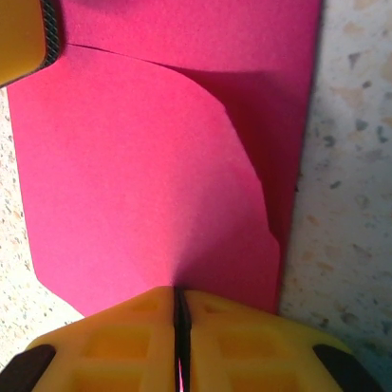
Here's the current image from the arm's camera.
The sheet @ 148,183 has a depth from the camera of 3.4 in.
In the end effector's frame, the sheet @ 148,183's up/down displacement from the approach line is 1.2 in up.
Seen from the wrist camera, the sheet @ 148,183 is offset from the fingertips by 0.3 in left.
